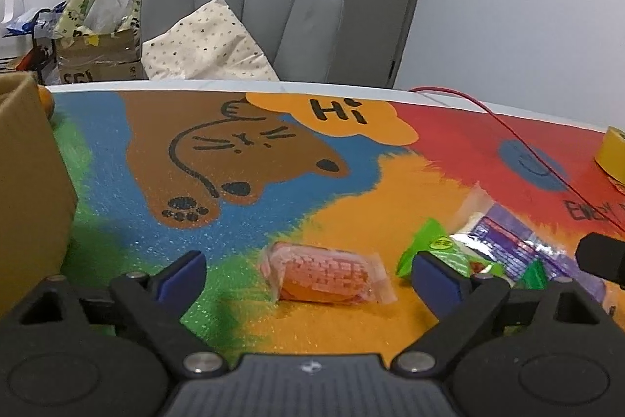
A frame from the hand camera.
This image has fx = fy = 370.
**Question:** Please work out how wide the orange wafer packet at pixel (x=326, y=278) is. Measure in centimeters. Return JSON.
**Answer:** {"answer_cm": 2.9}

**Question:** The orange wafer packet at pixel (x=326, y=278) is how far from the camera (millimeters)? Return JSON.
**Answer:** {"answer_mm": 173}

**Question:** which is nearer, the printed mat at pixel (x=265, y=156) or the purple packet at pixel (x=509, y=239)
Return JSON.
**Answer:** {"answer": "purple packet"}

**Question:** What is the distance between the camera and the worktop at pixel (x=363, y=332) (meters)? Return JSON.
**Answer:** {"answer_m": 0.171}

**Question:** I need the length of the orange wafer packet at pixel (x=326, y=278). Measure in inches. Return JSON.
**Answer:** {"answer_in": 2.8}

